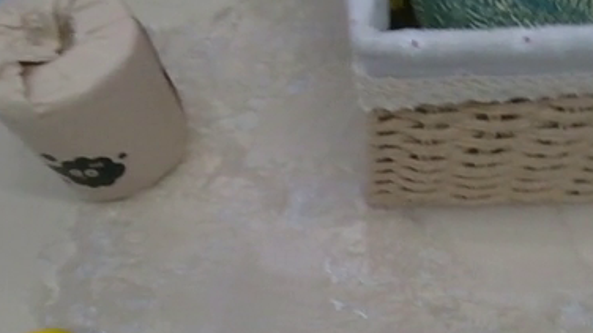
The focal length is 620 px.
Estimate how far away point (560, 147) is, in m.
0.35
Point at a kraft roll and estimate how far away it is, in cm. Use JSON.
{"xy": [82, 87], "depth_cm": 35.6}
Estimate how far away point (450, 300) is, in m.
0.41
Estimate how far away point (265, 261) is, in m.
0.43
